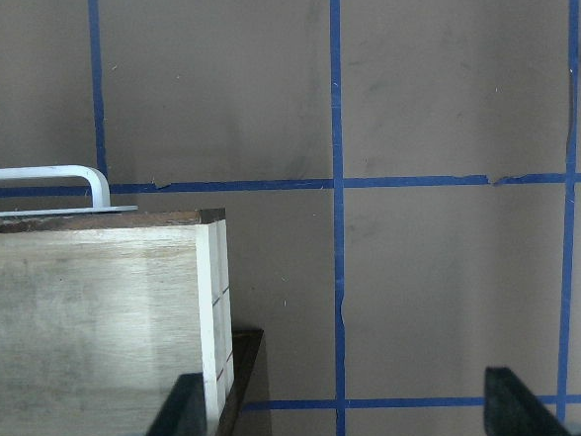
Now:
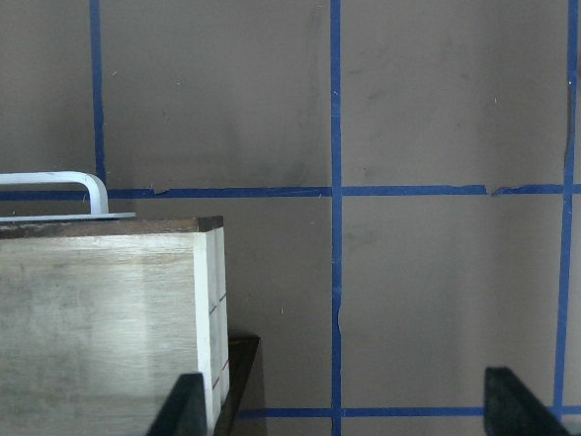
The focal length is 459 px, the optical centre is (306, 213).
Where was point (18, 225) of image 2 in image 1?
[20, 219]
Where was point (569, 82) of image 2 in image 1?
[571, 70]
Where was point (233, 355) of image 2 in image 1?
[237, 347]
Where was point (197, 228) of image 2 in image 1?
[199, 220]
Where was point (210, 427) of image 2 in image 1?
[214, 421]
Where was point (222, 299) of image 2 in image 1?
[226, 291]
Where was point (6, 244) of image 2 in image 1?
[9, 239]
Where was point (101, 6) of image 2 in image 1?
[99, 0]
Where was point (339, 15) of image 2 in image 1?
[338, 6]
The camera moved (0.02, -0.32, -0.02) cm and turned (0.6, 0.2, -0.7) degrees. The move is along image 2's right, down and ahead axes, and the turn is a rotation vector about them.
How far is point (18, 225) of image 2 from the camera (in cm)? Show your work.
Same point in image 1: (20, 219)
Lens distortion: small
With the camera's turn undone = (20, 219) rotated by (-0.6, -0.2, 0.7) degrees = (18, 220)
Shift in y = 220 - 225 = -5 px, too small to triangulate
Depth ≈ 29.0 cm
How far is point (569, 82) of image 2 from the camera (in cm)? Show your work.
Same point in image 1: (571, 70)
Lens distortion: small
With the camera's turn undone = (571, 70) rotated by (-0.6, -0.2, 0.7) degrees = (570, 79)
Shift in y = 79 - 82 = -3 px, too small to triangulate
Depth ≈ 46.0 cm
